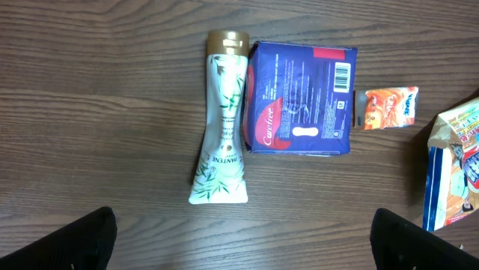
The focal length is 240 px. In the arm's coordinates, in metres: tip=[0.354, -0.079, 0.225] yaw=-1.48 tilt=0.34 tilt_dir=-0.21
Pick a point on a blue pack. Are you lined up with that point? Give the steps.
Blue pack: pixel (298, 103)
Spot straight below the gripper: (221, 143)
Error right in the picture ~ 0.083 m
Error up in the picture ~ 0.047 m
Picture right, in the arm's axes = (cos(yaw), sin(yaw)) = (cos(-1.48), sin(-1.48)) = (0.091, -0.996)
Picture up, in the arm's axes = (-sin(yaw), cos(yaw)) = (0.996, 0.091)
Move = error right * picture right + error up * picture up = 0.083 * (0.091, -0.996) + 0.047 * (0.996, 0.091) = (0.054, -0.078) m
Target = tip + move = (0.354, -0.079) + (0.054, -0.078) = (0.408, -0.157) m
Distance to move = sqrt(0.054**2 + (-0.078)**2) = 0.095 m
Lined up (within 0.02 m)? 0.095 >= 0.02, so no
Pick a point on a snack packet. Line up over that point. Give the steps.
Snack packet: pixel (385, 108)
Spot straight below the gripper: (221, 143)
Error right in the picture ~ 0.207 m
Error up in the picture ~ 0.042 m
Picture right, in the arm's axes = (cos(yaw), sin(yaw)) = (cos(-1.48), sin(-1.48)) = (0.091, -0.996)
Picture up, in the arm's axes = (-sin(yaw), cos(yaw)) = (0.996, 0.091)
Move = error right * picture right + error up * picture up = 0.207 * (0.091, -0.996) + 0.042 * (0.996, 0.091) = (0.061, -0.202) m
Target = tip + move = (0.354, -0.079) + (0.061, -0.202) = (0.415, -0.281) m
Distance to move = sqrt(0.061**2 + (-0.202)**2) = 0.211 m
Lined up before moving (within 0.02 m)? 0.211 >= 0.02, so no
